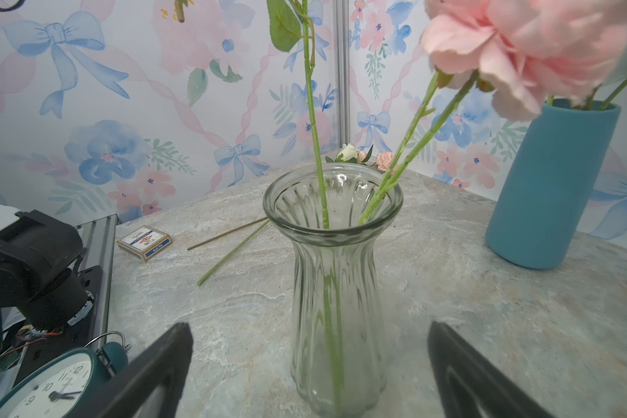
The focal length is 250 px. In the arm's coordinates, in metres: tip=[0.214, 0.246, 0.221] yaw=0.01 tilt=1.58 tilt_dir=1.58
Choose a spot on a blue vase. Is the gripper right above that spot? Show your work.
Blue vase: at (547, 189)
Going straight down, the gripper lands: below the image
Offset right in the image ≈ 0.308 m
Offset up in the image ≈ 0.229 m
Image right, in the arm's axes = (cos(yaw), sin(yaw)) = (cos(0.01), sin(0.01)) = (1.000, 0.010)
Image up, in the arm's axes = (-sin(yaw), cos(yaw)) = (-0.010, 1.000)
Move = offset right · image right + offset up · image up = 0.308 · (1.000, 0.010) + 0.229 · (-0.010, 1.000) = (0.306, 0.232) m
New position = tip + move = (0.214, 0.246) + (0.306, 0.232) = (0.520, 0.478) m
Length of the move = √(0.306² + 0.232²) = 0.384 m
Lined up (within 0.02 m)? 0.384 ≥ 0.02, so no
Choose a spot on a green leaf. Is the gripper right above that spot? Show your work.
Green leaf: at (285, 33)
Going straight down, the gripper lands: below the image
Offset right in the image ≈ -0.008 m
Offset up in the image ≈ 0.165 m
Image right, in the arm's axes = (cos(yaw), sin(yaw)) = (cos(0.01), sin(0.01)) = (1.000, 0.010)
Image up, in the arm's axes = (-sin(yaw), cos(yaw)) = (-0.010, 1.000)
Move = offset right · image right + offset up · image up = -0.008 · (1.000, 0.010) + 0.165 · (-0.010, 1.000) = (-0.010, 0.165) m
New position = tip + move = (0.214, 0.246) + (-0.010, 0.165) = (0.204, 0.411) m
Length of the move = √((-0.010)² + 0.165²) = 0.165 m
Lined up (within 0.02 m)? 0.165 ≥ 0.02, so no
